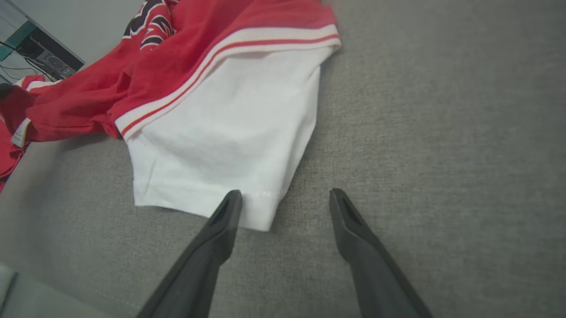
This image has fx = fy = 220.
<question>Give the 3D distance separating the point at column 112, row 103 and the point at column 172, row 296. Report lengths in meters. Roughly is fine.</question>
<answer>0.19 m.</answer>
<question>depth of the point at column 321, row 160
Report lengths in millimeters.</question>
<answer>109 mm.</answer>
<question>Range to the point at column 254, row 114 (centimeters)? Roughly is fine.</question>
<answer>12 cm.</answer>
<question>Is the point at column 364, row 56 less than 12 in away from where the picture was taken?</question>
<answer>Yes.</answer>
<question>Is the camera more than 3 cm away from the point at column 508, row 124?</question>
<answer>Yes.</answer>
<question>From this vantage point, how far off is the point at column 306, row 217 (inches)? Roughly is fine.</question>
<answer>4 in.</answer>
